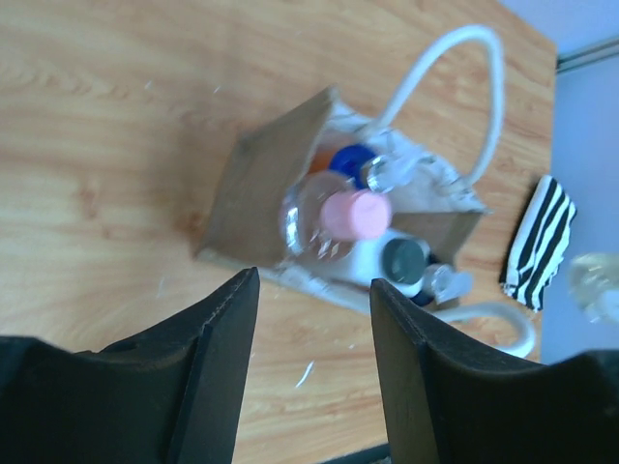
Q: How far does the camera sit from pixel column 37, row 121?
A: 11.7 inches
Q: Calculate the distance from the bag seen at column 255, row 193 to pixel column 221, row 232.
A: 2.3 inches
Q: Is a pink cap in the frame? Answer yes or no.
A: yes
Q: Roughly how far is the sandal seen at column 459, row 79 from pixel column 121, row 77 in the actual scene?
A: This photo doesn't show any sandal.
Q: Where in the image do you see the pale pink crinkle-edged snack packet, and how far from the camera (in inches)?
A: I can't answer that: there isn't a pale pink crinkle-edged snack packet in the photo.
